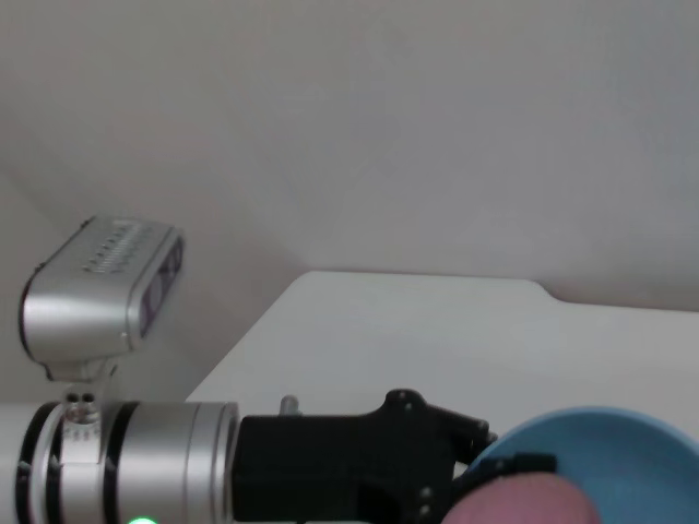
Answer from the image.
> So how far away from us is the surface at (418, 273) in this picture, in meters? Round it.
The camera is 0.70m from the surface at (418, 273).
